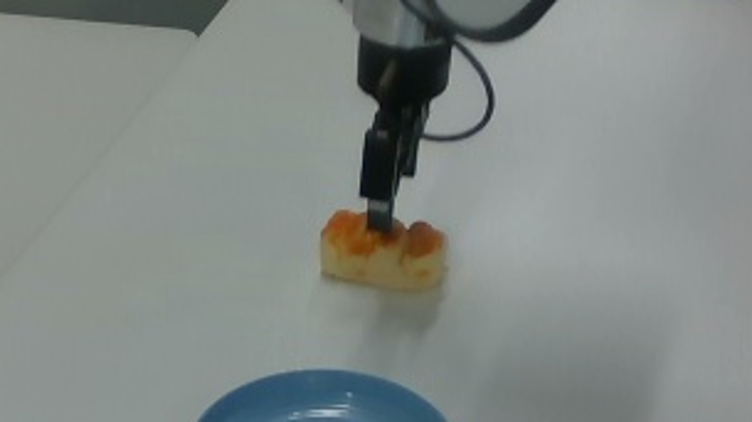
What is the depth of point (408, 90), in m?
1.19
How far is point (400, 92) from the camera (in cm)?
119.3
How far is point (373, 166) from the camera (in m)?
1.20
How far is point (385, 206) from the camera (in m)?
1.24
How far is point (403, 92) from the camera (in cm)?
119.3
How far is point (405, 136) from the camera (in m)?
1.23
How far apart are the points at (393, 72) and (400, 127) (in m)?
0.05
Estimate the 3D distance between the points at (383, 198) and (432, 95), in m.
0.09
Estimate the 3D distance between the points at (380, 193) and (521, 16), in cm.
23.0
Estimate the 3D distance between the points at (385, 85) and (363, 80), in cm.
2.3
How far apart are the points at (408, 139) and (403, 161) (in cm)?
1.8
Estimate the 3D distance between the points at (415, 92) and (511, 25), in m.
0.17
